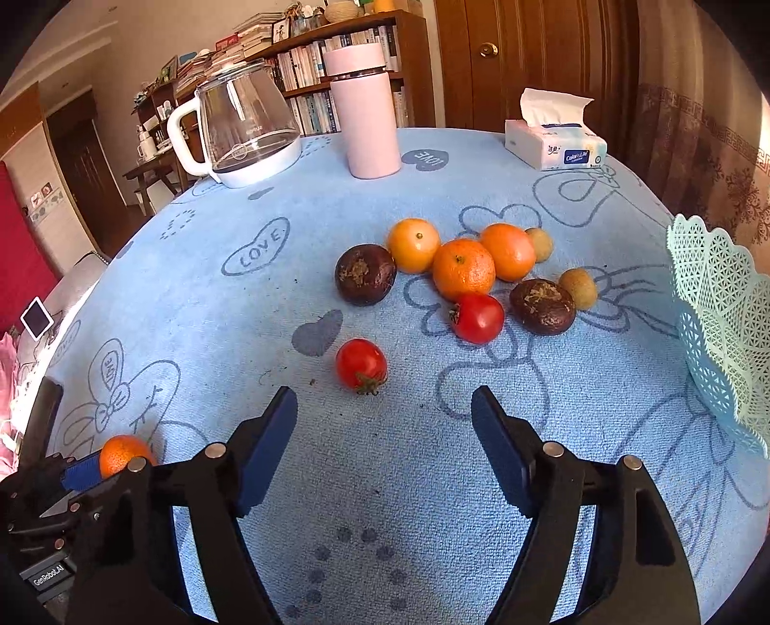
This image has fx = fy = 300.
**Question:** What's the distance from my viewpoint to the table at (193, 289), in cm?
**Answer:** around 23.3 cm

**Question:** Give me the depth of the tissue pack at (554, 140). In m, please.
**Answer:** around 0.267 m

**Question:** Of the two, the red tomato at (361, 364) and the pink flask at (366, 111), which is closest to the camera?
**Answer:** the red tomato

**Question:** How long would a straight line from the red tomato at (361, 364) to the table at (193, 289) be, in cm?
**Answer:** around 19.4 cm

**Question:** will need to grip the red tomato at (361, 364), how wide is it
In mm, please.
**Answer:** around 28 mm

